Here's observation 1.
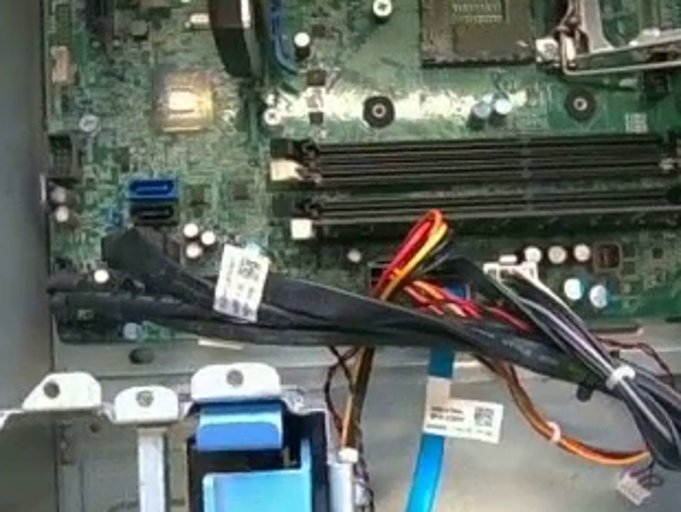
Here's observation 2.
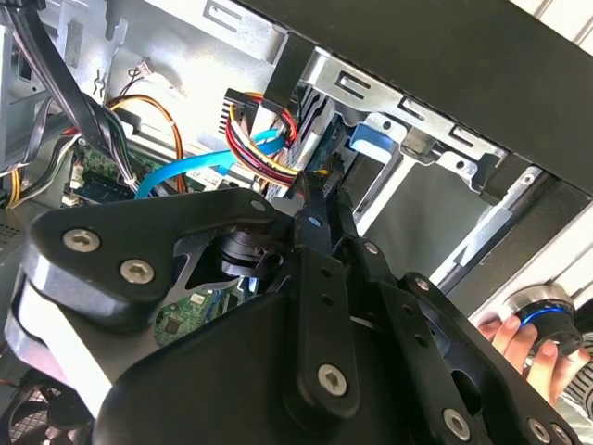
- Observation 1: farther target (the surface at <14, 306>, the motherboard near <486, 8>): the motherboard near <486, 8>
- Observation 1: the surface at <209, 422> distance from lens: 166 millimeters
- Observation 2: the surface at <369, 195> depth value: 165 millimeters
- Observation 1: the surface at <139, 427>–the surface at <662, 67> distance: 240 millimeters
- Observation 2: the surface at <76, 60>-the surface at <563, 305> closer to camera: the surface at <76, 60>
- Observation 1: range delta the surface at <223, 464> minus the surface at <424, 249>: -79 millimeters
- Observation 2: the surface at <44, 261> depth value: 63 millimeters
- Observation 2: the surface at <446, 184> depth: 223 millimeters
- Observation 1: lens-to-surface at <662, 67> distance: 321 millimeters
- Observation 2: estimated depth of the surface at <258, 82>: 285 millimeters
